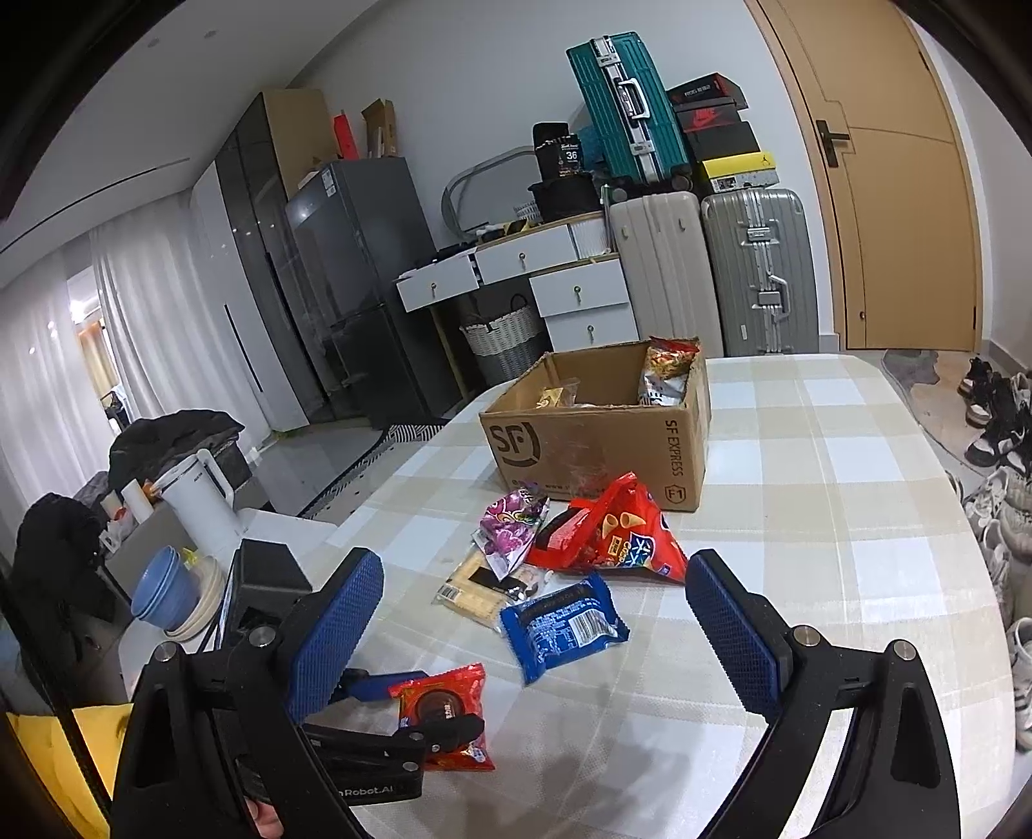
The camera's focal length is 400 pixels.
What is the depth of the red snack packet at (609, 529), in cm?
27.7
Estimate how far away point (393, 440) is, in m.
2.13
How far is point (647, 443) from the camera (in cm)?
30.3
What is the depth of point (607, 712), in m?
0.19
